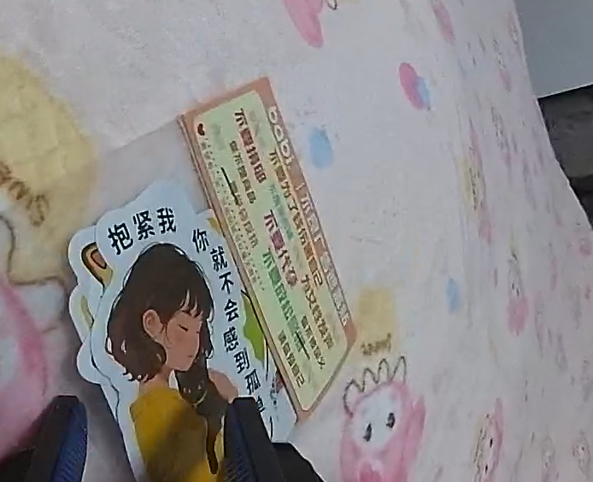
pixel x=402, y=324 depth value: 9.7 in
pixel x=494, y=122 depth value: 20.2 in
pixel x=213, y=324 depth value: 5.5 in
pixel x=487, y=209 depth value: 16.0 in
